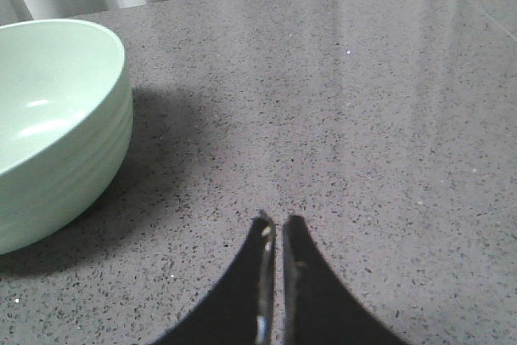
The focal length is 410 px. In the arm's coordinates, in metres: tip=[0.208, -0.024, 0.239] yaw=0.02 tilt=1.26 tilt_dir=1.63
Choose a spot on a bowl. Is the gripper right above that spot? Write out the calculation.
Bowl: pixel (66, 93)
Spot straight below the gripper: below the picture
Error right in the picture ≈ -0.185 m
Error up in the picture ≈ 0.231 m
Picture right, in the arm's axes = (cos(yaw), sin(yaw)) = (cos(0.02), sin(0.02)) = (1.000, 0.020)
Picture up, in the arm's axes = (-sin(yaw), cos(yaw)) = (-0.020, 1.000)
Move = error right * picture right + error up * picture up = -0.185 * (1.000, 0.020) + 0.231 * (-0.020, 1.000) = (-0.190, 0.227) m
New position = tip + move = (0.208, -0.024) + (-0.190, 0.227) = (0.018, 0.203) m
Distance to move = sqrt((-0.190)^2 + 0.227^2) = 0.296 m
Lined up (within 0.02 m)? 0.296 >= 0.02, so no
